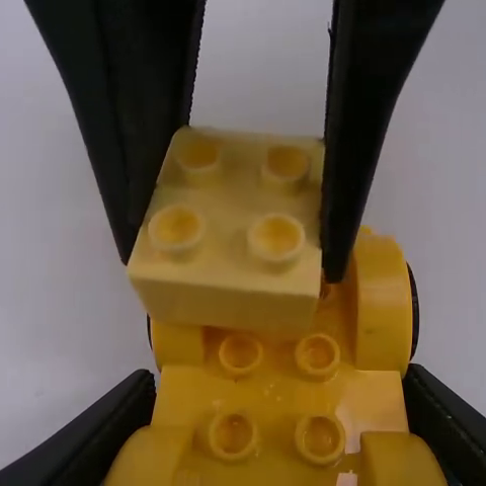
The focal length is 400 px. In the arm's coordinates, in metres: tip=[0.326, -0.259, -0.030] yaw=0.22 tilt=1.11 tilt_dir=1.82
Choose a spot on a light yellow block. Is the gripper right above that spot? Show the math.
Light yellow block: at (195, 277)
Going straight down, the gripper lands at: (277, 390)
Gap right in the image ≈ -0.012 m
Gap up in the image ≈ 0.007 m
Image right, in the arm's axes = (cos(yaw), sin(yaw)) = (cos(0.22), sin(0.22)) = (0.976, 0.218)
Image up, in the arm's axes = (-sin(yaw), cos(yaw)) = (-0.218, 0.976)
Move = gap right · image right + gap up · image up = -0.012 · (0.976, 0.218) + 0.007 · (-0.218, 0.976) = (-0.013, 0.004) m
New position = tip + move = (0.326, -0.259) + (-0.013, 0.004) = (0.313, -0.255) m
Distance to move = √((-0.013)² + 0.004²) = 0.014 m
Lined up (within 0.02 m)? 0.014 < 0.02, so yes
